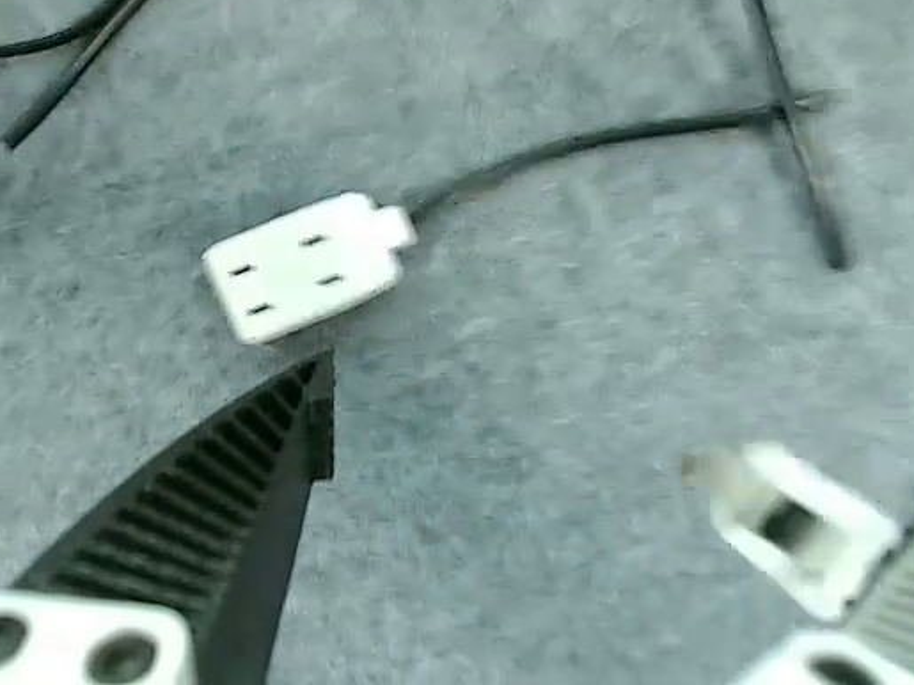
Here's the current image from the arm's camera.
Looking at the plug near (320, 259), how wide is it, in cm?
3.0 cm.

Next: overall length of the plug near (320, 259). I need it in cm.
5.8 cm.

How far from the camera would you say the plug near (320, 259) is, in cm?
22.2 cm.

